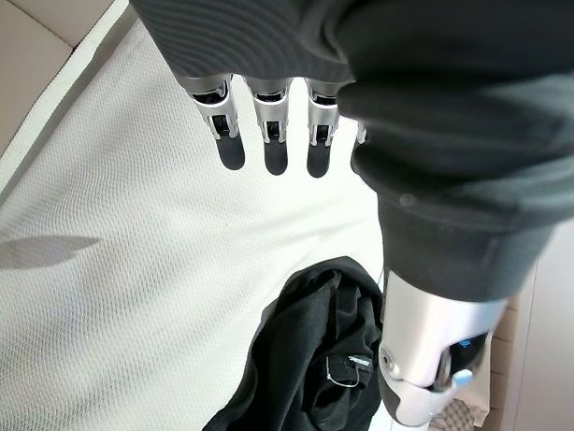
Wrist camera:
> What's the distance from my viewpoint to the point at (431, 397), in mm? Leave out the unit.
81
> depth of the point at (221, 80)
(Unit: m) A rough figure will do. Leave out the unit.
0.10
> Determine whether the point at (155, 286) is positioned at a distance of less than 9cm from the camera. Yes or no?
No
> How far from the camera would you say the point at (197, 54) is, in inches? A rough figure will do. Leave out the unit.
3
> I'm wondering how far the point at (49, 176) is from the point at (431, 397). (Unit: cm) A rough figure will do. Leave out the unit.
26
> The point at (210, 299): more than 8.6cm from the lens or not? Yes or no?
Yes
